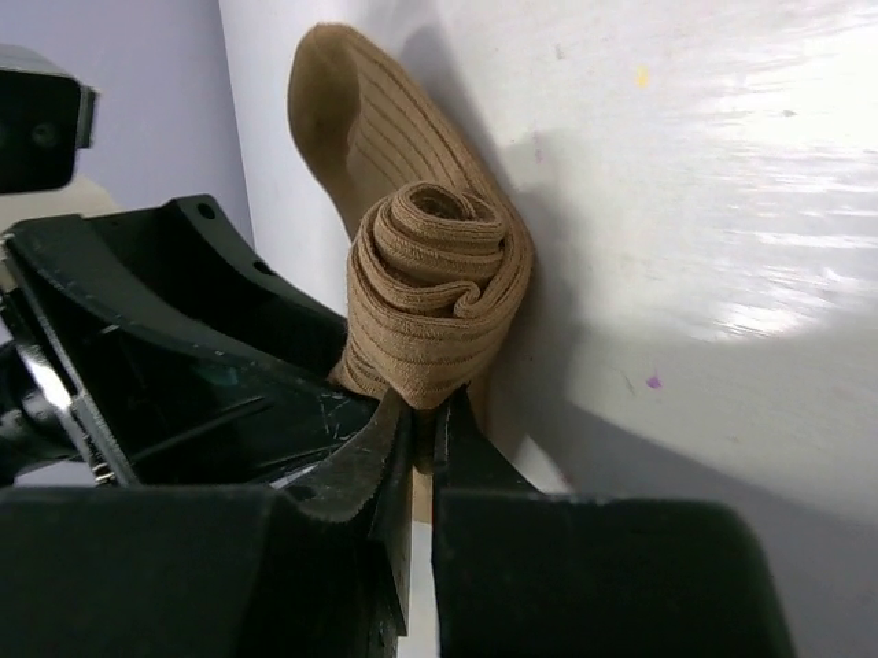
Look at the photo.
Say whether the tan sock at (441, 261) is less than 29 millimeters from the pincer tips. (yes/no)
no

